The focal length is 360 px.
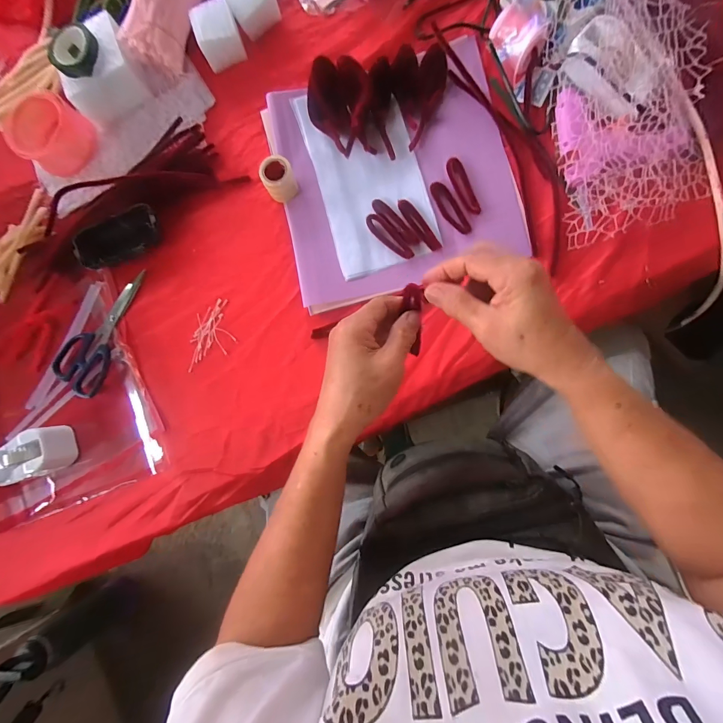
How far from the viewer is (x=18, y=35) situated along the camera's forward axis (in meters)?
0.504

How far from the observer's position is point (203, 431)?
1.399 feet

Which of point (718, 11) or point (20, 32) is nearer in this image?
point (718, 11)

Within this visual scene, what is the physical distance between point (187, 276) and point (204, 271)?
0.91 inches

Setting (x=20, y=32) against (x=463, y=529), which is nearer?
(x=463, y=529)

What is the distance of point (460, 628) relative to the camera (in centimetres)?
22.0

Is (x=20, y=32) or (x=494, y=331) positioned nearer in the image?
(x=494, y=331)

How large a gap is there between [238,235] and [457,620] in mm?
442

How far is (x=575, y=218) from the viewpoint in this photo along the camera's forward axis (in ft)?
1.238

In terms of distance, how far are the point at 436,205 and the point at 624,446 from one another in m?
0.301

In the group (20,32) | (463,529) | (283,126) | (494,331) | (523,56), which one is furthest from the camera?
(20,32)

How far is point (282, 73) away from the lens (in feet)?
1.464

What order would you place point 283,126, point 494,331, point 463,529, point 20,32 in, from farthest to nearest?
point 20,32 > point 283,126 > point 463,529 > point 494,331

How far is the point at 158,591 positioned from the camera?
919 mm

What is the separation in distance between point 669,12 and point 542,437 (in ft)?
1.417

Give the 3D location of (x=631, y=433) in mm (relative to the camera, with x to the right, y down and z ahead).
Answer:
(189, 51, 249)

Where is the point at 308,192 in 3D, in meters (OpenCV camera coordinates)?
(-0.065, -0.206, 0.434)

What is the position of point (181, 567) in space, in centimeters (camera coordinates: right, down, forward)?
(-46.8, 53.7, 94.3)

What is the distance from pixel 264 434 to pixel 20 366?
1.150 feet

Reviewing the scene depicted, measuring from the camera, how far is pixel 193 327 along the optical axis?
442 mm

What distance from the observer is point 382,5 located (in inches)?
16.61

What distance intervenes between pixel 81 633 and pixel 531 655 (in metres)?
1.123

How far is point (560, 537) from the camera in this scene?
307 millimetres
